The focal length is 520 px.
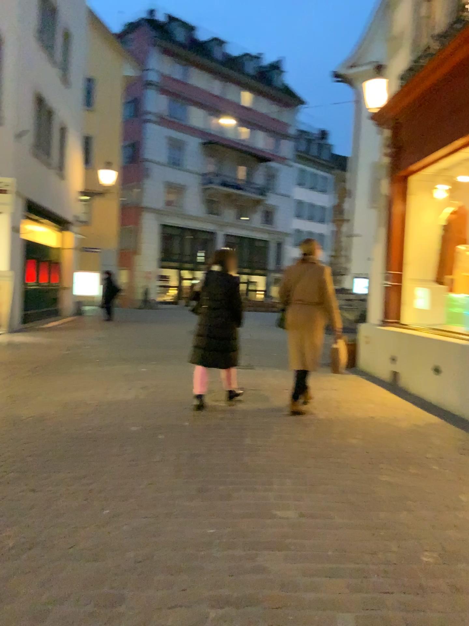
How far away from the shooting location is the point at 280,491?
3.04 meters

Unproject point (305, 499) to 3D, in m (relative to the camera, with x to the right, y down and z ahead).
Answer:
(0.41, 1.09, 2.93)

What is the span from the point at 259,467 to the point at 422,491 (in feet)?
3.37

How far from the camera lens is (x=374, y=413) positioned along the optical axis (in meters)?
4.89

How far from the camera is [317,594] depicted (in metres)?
2.04

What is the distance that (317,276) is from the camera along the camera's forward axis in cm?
493

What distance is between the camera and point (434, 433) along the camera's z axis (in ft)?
13.9

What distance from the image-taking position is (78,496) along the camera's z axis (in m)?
2.96

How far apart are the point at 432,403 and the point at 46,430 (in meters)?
3.49

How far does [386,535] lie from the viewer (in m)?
2.50

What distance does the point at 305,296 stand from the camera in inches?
193

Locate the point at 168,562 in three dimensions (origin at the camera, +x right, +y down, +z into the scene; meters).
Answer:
(-0.28, 1.12, 2.27)

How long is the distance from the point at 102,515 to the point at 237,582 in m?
0.92

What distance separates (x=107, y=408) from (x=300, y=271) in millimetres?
2261

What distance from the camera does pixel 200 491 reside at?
304 centimetres

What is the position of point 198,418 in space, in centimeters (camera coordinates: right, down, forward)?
(-32, 102, 472)

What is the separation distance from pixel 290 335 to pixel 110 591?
3.18 meters
